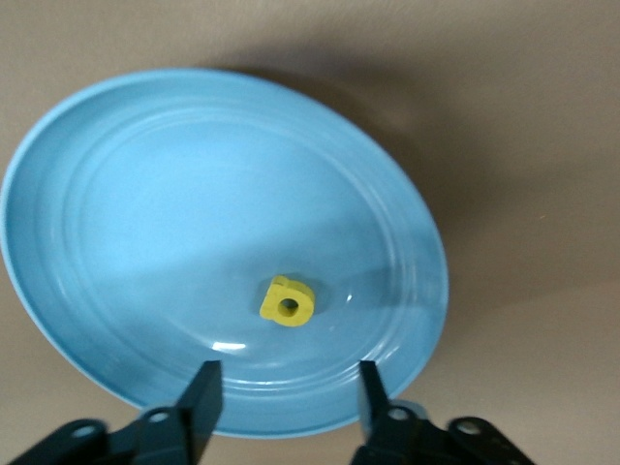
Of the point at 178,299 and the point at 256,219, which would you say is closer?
the point at 256,219

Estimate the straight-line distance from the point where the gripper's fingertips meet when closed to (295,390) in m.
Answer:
0.05

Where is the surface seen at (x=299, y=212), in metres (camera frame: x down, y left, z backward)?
(-0.010, 0.006, -0.163)

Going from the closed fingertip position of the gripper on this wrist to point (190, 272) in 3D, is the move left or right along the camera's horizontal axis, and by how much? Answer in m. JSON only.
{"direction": "left", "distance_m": 0.049}

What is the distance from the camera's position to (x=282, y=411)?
0.700 ft

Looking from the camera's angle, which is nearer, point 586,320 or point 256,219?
point 256,219

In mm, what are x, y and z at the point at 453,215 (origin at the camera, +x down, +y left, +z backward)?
(-9, -62, -166)

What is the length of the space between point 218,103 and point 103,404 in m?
0.22

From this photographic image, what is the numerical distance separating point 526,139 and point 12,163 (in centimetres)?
20.0

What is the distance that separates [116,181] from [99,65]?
0.05 meters

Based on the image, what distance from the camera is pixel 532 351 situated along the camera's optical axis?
200 millimetres

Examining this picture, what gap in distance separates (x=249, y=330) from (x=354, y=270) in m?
0.07

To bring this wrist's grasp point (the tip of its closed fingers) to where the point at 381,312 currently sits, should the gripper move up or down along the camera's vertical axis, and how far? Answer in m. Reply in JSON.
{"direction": "up", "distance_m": 0.026}

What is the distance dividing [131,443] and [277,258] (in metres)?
0.09

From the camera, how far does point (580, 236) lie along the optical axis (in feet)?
0.55

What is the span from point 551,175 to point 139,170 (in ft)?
0.57

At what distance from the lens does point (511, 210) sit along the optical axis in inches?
6.42

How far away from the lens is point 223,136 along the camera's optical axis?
5.78 inches

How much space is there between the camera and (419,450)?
0.10m

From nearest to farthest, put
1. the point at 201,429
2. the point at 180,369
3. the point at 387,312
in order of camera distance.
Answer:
the point at 201,429 < the point at 387,312 < the point at 180,369

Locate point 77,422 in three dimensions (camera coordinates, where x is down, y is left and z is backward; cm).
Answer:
(5.3, 6.7, -10.6)

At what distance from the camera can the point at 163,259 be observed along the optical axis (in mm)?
180

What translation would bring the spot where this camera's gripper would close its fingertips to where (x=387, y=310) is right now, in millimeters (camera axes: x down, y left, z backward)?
(-27, -46, -15)

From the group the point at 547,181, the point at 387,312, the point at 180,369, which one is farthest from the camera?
the point at 180,369

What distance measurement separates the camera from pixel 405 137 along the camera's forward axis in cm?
15.1

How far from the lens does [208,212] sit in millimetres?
167
